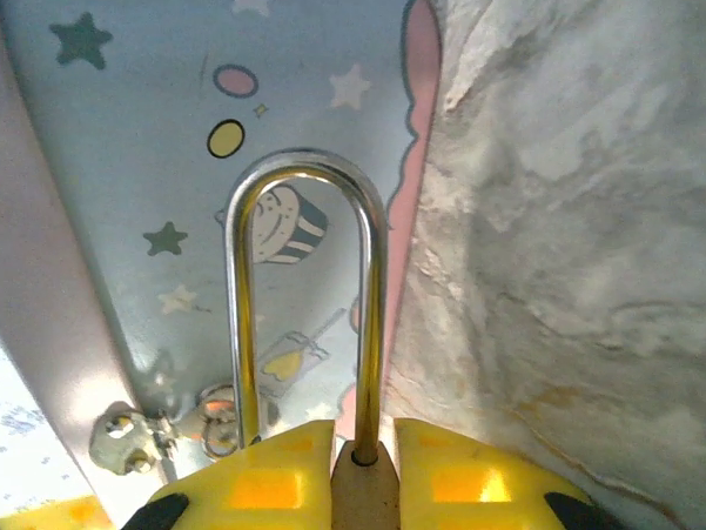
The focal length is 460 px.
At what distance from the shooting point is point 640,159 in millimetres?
46

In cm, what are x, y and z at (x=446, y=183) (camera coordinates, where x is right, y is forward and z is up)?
(1.6, 8.0, 1.4)

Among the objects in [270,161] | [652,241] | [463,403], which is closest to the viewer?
[652,241]

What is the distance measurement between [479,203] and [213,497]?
0.193 feet

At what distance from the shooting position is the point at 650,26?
42 millimetres

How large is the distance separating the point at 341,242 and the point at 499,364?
43 millimetres

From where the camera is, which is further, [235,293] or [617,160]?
[235,293]

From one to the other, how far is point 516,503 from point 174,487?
0.048 meters

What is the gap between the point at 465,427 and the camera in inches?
3.52

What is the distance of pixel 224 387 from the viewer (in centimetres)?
12.2

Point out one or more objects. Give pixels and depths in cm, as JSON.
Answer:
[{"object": "silvery shackle", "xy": [300, 161], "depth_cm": 6.7}]

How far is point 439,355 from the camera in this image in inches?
3.70

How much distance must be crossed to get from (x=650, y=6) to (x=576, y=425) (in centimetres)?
5.0

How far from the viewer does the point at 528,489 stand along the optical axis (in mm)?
63

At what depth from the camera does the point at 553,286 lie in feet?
0.197

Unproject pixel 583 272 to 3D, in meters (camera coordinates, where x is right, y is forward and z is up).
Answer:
(0.028, 0.055, -0.001)

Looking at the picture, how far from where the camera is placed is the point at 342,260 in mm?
103

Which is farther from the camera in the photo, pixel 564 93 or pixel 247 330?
pixel 247 330
